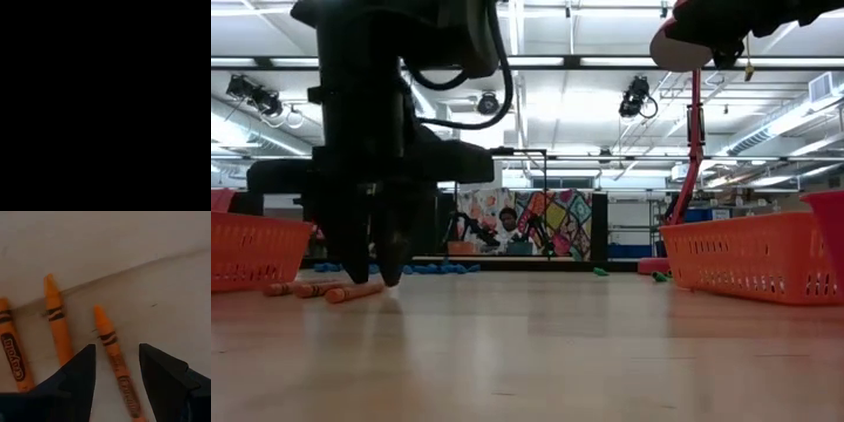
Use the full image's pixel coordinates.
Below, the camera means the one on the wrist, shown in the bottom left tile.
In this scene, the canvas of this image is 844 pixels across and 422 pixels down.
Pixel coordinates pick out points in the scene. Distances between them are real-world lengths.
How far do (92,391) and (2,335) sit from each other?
6.0 centimetres

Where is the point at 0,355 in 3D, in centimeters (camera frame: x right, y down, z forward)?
(-6.3, 2.3, 11.2)

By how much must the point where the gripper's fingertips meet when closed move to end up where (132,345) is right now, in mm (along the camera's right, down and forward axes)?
(8, -3, 6)

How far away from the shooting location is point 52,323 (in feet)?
0.347

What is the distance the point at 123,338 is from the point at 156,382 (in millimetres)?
39

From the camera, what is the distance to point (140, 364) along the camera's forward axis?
0.101 m

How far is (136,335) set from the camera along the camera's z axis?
0.115 m

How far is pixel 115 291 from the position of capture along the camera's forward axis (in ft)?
0.359

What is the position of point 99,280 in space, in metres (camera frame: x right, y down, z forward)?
(-0.004, -0.020, 0.108)

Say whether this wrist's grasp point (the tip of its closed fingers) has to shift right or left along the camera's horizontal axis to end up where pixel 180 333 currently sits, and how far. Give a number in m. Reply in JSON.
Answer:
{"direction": "right", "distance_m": 0.037}

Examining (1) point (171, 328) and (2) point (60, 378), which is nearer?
(2) point (60, 378)

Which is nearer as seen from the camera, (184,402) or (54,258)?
(184,402)

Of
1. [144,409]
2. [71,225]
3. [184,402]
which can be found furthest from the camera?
[144,409]

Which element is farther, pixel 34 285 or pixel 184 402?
pixel 34 285

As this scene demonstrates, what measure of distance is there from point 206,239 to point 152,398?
90 millimetres

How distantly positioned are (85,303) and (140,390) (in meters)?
0.065

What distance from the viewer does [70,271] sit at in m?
0.107

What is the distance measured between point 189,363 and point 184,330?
0.022 meters

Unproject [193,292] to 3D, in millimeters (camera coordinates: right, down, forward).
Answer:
(51, -14, 111)

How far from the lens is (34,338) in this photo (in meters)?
0.112

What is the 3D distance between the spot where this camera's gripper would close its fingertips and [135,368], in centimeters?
1.8

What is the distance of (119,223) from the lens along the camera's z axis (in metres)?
0.103

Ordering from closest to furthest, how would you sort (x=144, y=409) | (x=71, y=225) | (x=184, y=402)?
1. (x=184, y=402)
2. (x=71, y=225)
3. (x=144, y=409)

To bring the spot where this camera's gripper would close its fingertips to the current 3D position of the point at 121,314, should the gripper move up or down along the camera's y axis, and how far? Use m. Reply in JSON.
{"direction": "up", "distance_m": 0.021}

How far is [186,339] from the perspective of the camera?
0.382 ft

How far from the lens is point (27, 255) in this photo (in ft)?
0.341

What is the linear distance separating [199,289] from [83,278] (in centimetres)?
6.8
